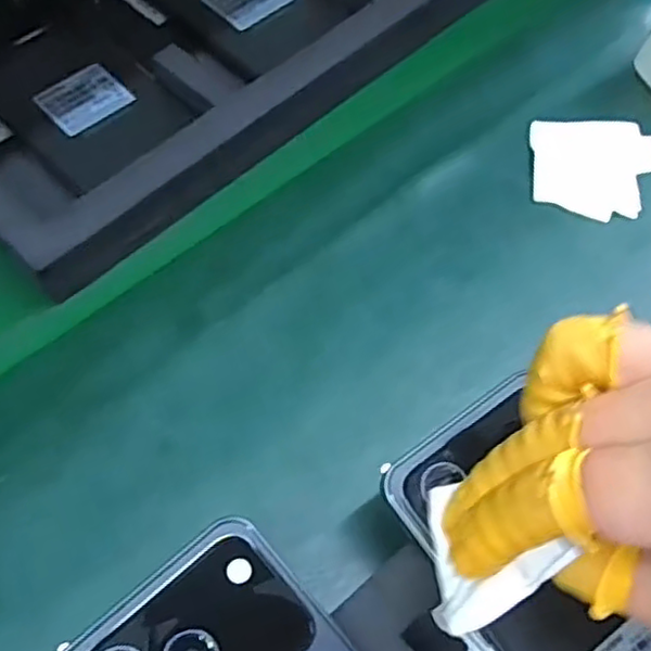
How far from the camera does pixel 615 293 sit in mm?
345

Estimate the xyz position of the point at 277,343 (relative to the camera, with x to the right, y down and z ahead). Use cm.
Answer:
(-2.2, 0.8, 32.1)

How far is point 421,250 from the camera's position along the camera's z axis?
348 mm

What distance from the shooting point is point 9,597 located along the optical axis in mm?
257

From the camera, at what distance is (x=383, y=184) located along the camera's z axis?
1.197 ft

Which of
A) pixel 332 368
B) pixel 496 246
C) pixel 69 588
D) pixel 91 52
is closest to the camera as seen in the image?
pixel 69 588

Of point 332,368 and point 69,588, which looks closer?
point 69,588

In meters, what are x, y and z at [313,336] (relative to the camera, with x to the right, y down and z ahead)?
(-0.006, 0.006, 0.322)

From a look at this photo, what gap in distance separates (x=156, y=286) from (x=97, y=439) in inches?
3.05

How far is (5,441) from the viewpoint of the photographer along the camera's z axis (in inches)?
11.48

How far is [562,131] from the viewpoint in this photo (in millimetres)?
384

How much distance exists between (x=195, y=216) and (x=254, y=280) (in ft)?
0.148

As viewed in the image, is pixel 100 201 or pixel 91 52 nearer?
pixel 100 201

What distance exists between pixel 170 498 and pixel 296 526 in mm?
52

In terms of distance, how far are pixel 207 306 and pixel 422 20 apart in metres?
0.207

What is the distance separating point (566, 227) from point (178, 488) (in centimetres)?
22.4

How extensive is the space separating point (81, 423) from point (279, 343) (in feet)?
0.303

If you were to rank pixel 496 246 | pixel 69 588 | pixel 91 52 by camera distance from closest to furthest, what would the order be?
1. pixel 69 588
2. pixel 496 246
3. pixel 91 52

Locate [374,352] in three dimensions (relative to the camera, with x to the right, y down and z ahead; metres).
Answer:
(0.022, 0.012, 0.318)

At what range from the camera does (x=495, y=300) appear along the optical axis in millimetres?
336

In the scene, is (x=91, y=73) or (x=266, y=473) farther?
(x=91, y=73)

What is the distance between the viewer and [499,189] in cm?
36.7

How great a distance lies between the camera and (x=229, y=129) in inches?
14.09
